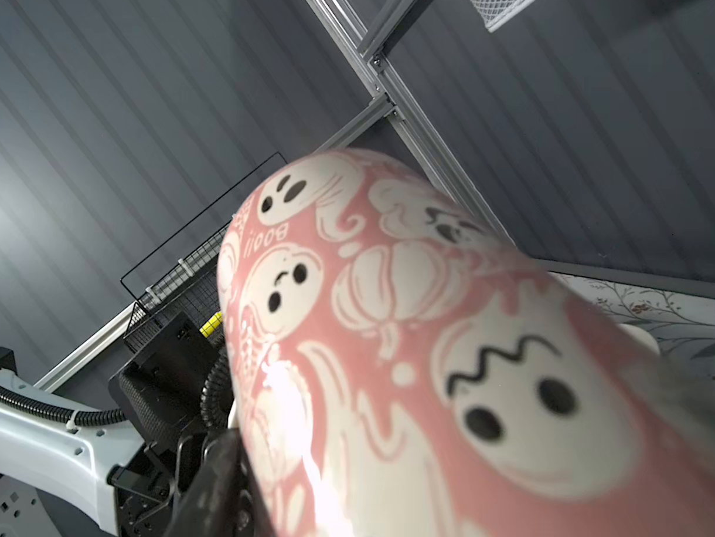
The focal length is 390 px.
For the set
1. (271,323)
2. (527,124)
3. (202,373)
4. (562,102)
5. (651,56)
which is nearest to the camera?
(271,323)

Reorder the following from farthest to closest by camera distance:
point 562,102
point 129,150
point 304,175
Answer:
point 129,150 → point 562,102 → point 304,175

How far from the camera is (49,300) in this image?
25.01 inches

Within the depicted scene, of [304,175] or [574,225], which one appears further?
[574,225]

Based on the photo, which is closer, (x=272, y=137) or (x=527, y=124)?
(x=527, y=124)

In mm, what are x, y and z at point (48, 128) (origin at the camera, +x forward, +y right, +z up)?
(602, -549, 232)

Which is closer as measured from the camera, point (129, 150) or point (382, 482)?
point (382, 482)

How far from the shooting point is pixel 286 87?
2.315 ft

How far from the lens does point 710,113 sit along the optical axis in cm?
39.8

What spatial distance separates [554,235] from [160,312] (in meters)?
0.68

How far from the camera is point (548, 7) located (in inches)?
16.97

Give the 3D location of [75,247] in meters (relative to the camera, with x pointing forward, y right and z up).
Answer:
(0.637, -0.509, 0.034)

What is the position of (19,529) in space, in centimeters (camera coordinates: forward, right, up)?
(35.7, -32.9, -23.8)

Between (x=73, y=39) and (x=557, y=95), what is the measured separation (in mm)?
767

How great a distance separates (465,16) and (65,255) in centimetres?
73.4

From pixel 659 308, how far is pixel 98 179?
0.83m

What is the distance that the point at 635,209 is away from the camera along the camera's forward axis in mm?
541

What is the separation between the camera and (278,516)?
0.07 metres

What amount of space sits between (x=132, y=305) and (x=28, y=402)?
400mm

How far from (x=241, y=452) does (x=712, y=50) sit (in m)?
0.46

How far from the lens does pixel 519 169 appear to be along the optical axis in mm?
656

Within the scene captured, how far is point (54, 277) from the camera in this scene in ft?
2.08

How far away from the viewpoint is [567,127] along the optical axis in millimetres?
527
